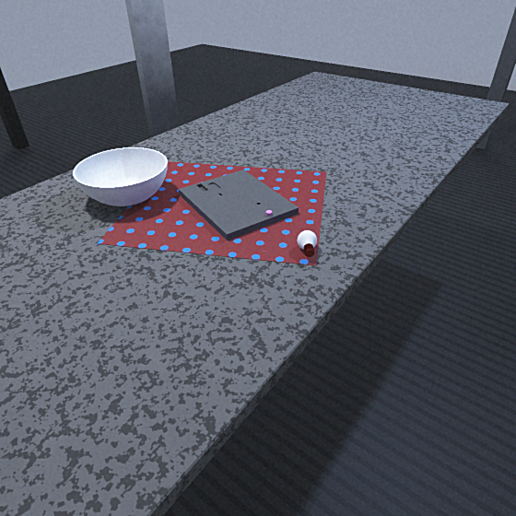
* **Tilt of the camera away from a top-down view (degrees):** 52
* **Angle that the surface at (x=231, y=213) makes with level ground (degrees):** 0
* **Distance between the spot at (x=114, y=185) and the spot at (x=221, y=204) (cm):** 25.9
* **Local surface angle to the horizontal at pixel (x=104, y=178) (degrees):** 49
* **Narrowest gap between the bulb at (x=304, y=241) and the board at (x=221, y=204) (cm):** 8.1
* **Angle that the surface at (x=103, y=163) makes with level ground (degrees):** 69
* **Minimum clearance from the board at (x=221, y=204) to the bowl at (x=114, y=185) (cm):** 3.5
